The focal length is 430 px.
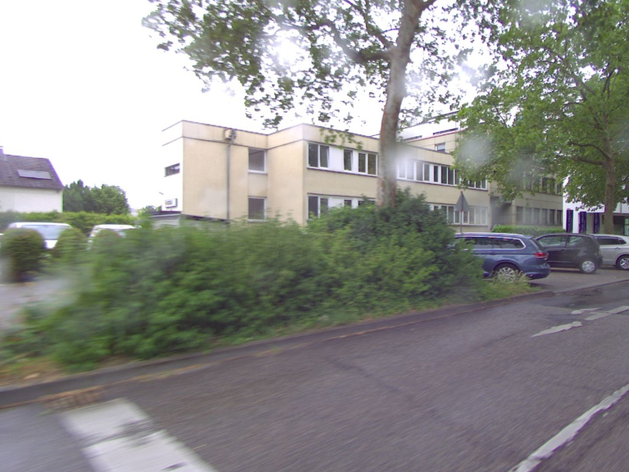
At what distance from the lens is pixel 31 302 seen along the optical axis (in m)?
4.78

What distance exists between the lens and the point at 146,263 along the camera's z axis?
5185 millimetres

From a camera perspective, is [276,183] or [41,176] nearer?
[276,183]

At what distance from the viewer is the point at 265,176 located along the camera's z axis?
85.2 feet

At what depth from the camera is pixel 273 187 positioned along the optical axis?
2554cm

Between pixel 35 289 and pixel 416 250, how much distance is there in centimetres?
629

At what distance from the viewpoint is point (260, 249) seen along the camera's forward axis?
20.9 ft

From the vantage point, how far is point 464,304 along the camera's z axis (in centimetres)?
834

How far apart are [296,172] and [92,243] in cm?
1738

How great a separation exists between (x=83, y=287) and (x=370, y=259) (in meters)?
4.65

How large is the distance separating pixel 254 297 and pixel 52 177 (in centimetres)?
5231

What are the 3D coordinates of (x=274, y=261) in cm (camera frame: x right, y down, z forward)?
(-63, 39, 680)

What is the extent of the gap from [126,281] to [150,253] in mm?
503

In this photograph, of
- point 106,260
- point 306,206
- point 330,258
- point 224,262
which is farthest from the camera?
point 306,206

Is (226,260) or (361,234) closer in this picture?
(226,260)

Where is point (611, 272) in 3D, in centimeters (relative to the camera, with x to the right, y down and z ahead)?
(1099, 130, 1549)

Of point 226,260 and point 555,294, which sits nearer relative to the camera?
point 226,260

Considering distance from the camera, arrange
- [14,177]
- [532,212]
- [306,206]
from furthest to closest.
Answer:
[14,177] > [532,212] > [306,206]

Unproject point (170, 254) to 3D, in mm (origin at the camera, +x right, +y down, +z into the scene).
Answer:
(-1812, 224, 5490)

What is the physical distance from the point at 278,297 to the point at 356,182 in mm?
19543

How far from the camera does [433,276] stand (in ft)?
28.1

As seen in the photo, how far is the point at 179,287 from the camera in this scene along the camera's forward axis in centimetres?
546

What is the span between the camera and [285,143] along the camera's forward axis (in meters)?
24.5
